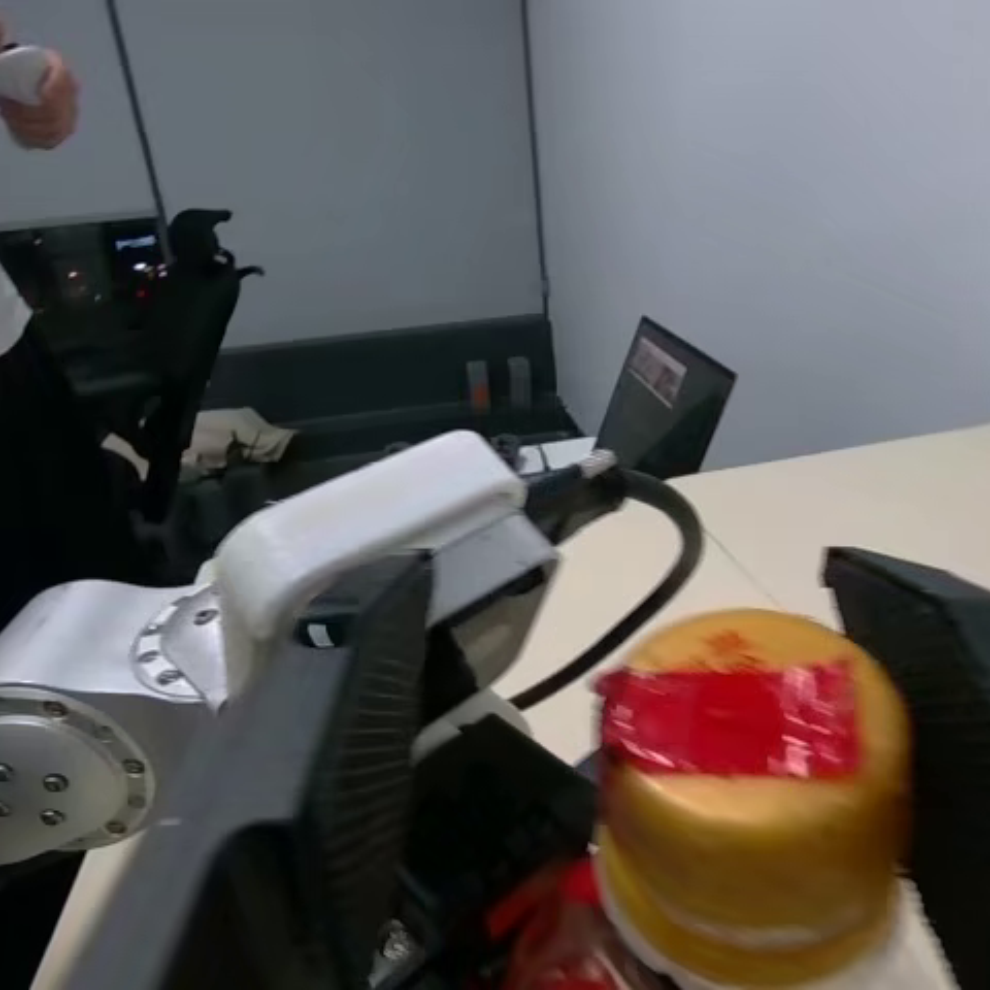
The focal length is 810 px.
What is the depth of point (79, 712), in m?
0.184
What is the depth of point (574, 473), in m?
0.150
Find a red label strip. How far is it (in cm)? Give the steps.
Pixel: (743, 722)
Edges: (603, 730), (854, 718)
Size in pixels = sqrt((854 - 603)^2 + (730 - 718)^2) = 251 px
Actual size: about 2.5 cm
Distance = focal length * actual size / size in pixels = 810 * 2.5 / 251 = 8.1 cm
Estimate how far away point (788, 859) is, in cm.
7.1
